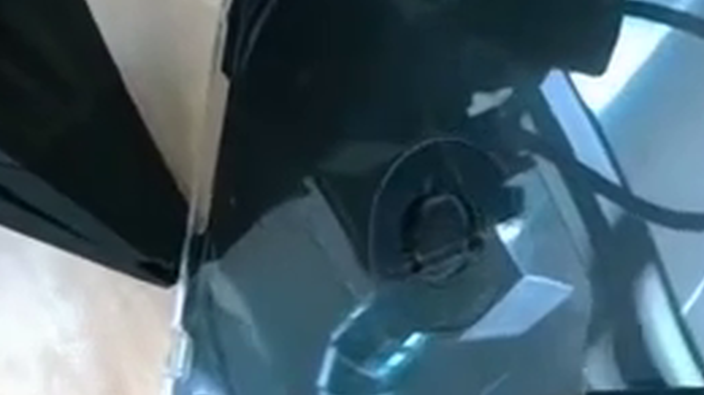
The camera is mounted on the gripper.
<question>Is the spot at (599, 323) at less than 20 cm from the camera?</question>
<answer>Yes.</answer>
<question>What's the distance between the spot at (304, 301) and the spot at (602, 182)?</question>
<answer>6.2 cm.</answer>
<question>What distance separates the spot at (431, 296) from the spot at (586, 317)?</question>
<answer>2.7 cm.</answer>
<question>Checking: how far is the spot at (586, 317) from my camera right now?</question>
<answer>11.8 cm.</answer>
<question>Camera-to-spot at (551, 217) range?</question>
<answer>12.3 cm.</answer>
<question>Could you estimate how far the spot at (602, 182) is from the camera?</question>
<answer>11.7 cm.</answer>
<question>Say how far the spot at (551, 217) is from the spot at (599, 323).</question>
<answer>1.7 cm.</answer>
